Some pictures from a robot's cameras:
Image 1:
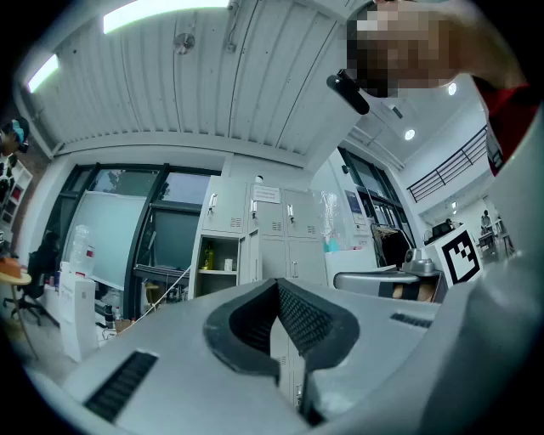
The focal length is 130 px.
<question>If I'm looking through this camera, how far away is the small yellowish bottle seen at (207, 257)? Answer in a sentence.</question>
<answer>It's 813mm away.</answer>
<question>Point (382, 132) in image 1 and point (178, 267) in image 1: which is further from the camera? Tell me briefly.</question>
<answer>Point (382, 132) in image 1, by depth.</answer>
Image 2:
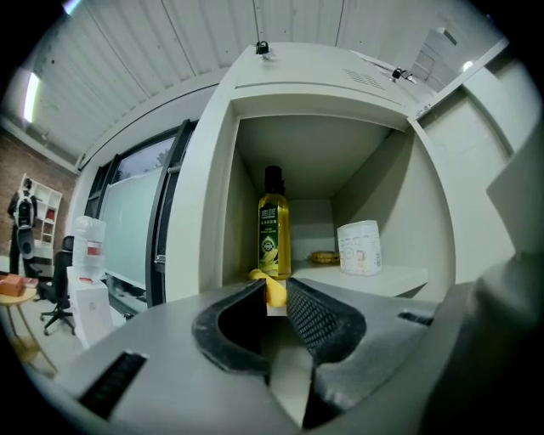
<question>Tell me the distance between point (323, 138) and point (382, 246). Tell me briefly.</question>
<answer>Just about 243mm.</answer>
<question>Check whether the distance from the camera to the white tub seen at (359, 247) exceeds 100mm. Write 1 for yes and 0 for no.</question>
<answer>1</answer>
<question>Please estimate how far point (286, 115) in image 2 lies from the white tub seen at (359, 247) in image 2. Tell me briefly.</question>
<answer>About 209mm apart.</answer>
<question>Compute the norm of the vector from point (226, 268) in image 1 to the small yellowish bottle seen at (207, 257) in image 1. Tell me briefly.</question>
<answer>Somewhere around 159mm.</answer>
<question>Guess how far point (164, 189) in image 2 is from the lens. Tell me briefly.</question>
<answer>Estimated at 933mm.</answer>
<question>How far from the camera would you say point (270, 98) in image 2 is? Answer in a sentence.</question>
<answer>It's 116mm away.</answer>
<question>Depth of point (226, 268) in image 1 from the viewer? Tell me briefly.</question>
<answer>Depth: 793mm.</answer>
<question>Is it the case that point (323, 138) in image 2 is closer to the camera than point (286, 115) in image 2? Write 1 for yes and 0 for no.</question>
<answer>0</answer>
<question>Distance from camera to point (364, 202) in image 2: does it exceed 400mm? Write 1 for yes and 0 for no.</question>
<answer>0</answer>
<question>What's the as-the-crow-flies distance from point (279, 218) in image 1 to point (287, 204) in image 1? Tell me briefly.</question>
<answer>About 161mm apart.</answer>
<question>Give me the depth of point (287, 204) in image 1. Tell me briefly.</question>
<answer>Close to 1043mm.</answer>
